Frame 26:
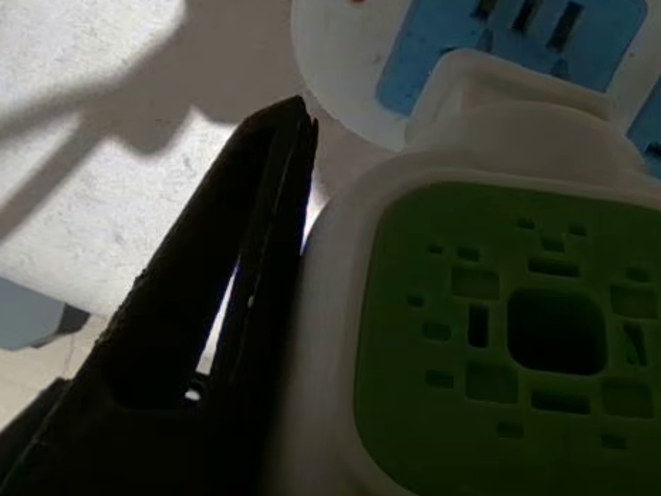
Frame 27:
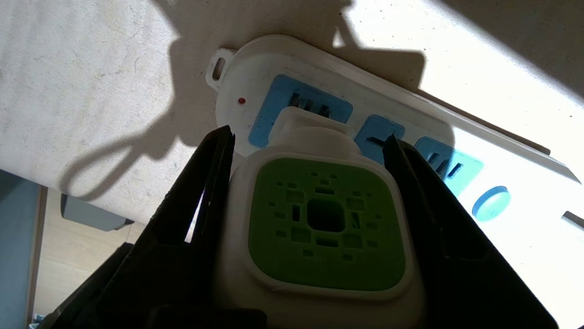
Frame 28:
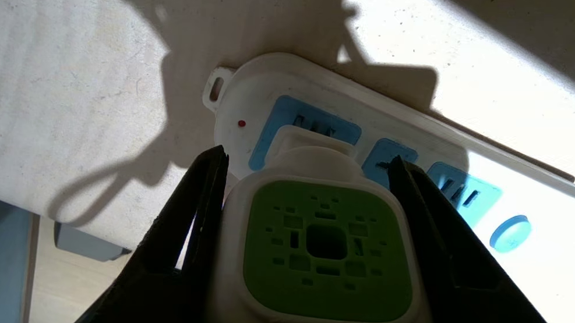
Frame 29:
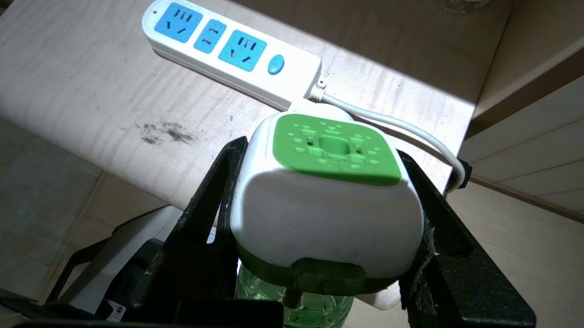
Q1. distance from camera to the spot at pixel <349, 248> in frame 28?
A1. 3.3 inches

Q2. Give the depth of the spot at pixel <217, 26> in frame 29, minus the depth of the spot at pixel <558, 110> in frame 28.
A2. 4.0 inches

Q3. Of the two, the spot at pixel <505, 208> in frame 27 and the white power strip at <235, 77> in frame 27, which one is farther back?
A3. The spot at pixel <505, 208> in frame 27

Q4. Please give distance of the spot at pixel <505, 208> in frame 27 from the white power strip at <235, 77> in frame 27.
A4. 5.8 inches

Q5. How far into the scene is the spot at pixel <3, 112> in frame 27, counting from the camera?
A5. 7.1 inches

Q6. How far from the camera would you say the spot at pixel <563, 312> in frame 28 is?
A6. 9.5 inches

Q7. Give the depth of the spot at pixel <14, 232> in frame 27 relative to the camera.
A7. 42.9 inches

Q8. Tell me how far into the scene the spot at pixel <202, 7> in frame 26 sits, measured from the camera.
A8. 7.4 inches

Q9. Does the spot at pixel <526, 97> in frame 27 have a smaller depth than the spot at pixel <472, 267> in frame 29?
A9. No

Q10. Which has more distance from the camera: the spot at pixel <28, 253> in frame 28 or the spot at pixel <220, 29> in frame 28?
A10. The spot at pixel <28, 253> in frame 28

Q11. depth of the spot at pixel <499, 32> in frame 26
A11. 6.1 inches

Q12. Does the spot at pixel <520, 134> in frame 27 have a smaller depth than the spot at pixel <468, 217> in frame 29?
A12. Yes

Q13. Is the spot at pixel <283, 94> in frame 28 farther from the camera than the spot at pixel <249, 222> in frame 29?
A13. Yes

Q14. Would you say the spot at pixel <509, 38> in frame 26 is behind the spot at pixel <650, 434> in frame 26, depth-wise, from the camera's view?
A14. Yes

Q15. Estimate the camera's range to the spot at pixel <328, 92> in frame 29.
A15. 11.5 inches

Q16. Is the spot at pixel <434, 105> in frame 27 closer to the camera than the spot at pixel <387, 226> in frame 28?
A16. No

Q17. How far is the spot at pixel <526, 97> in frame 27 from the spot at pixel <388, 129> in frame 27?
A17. 3.1 inches

